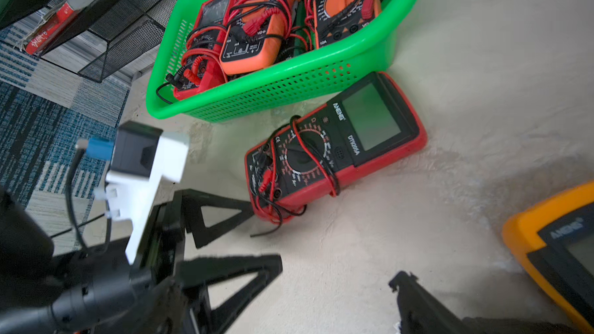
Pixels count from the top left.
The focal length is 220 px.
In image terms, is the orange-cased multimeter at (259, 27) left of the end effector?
Yep.
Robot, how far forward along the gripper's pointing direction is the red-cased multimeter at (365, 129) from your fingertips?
Projected onto the approach axis, the distance from the fingertips to the red-cased multimeter at (365, 129) comes to 14.1 centimetres.
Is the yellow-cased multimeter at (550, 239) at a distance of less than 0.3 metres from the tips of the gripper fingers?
Yep.
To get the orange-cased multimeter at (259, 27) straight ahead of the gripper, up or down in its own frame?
For pointing at the orange-cased multimeter at (259, 27), the required vertical shift in the gripper's own frame is up.
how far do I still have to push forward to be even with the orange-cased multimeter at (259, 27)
In the pointing direction, the distance still to close between the jaws and the orange-cased multimeter at (259, 27) is 24.4 centimetres.
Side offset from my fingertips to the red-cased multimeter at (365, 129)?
The TCP must translate sideways to align with the red-cased multimeter at (365, 129), by 7.2 centimetres right.
